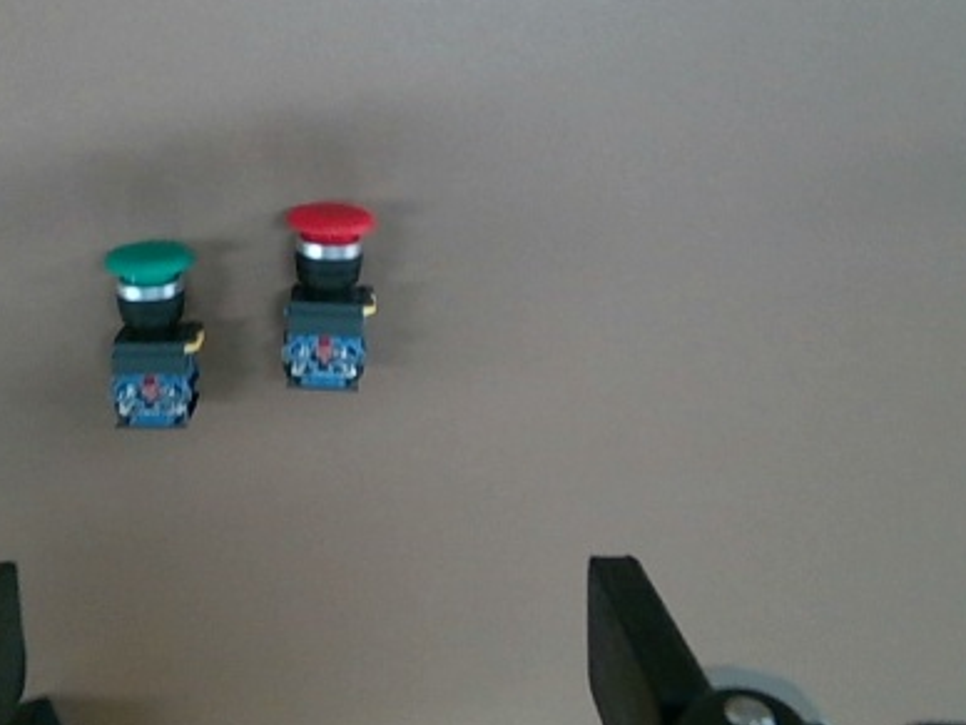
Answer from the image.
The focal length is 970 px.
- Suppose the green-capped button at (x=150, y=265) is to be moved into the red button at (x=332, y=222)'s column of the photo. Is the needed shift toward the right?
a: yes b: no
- a
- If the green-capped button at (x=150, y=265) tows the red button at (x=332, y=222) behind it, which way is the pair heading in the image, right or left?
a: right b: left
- b
